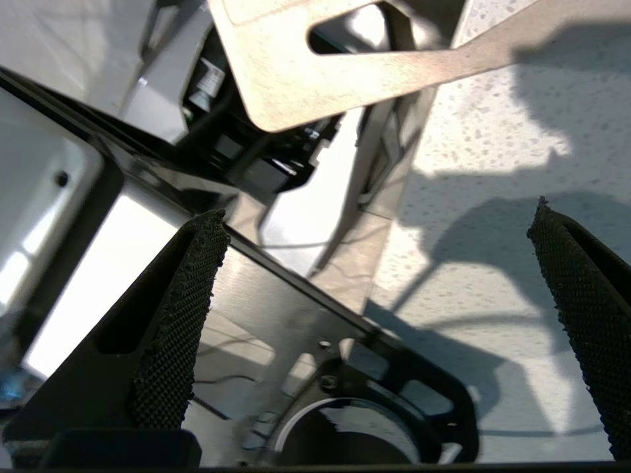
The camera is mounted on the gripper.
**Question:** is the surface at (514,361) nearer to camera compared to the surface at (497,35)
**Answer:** No.

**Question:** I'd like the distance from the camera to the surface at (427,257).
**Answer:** 10.6 inches.

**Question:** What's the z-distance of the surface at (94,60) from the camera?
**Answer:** 44.8 inches.

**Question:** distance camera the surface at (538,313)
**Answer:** 10.3 inches.

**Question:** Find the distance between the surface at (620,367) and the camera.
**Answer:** 3.2 inches.

